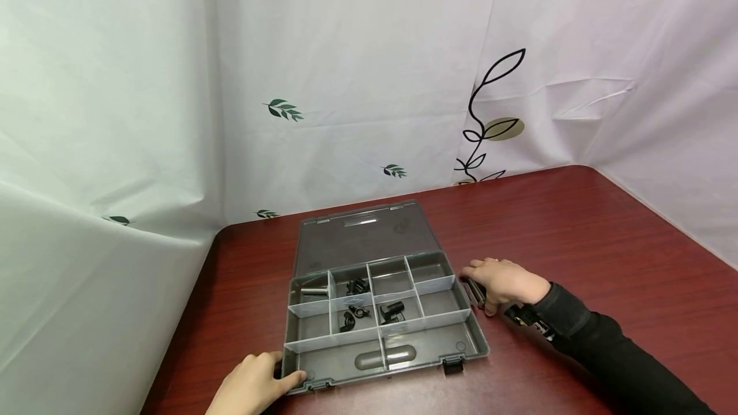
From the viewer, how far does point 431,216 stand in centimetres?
66.2

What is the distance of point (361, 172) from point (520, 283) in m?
0.412

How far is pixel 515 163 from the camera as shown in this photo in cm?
67.2

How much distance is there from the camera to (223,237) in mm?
685

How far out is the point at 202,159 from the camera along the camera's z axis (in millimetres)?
473

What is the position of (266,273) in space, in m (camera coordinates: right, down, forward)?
(-0.241, 0.160, 0.589)

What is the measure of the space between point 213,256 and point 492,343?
620mm

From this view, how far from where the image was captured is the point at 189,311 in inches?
20.54

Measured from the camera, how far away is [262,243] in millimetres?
666

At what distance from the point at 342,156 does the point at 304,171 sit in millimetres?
96

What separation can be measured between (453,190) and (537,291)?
41.2 centimetres

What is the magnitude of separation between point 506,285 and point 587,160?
1.794 ft

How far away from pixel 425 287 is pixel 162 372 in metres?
0.475

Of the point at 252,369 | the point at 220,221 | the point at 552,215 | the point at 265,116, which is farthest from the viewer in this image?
the point at 220,221

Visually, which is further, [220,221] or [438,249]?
[220,221]

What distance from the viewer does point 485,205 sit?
659 mm

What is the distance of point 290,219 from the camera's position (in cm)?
72.0

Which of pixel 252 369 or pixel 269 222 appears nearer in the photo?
pixel 252 369

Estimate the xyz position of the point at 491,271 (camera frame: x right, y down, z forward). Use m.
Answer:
(0.176, 0.106, 0.400)

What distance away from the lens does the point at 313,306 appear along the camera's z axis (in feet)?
1.599

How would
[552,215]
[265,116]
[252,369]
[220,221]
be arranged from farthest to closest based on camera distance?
1. [220,221]
2. [552,215]
3. [265,116]
4. [252,369]

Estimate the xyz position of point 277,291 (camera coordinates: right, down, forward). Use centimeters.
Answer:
(-20.0, 19.2, 54.7)

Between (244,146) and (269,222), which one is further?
(269,222)
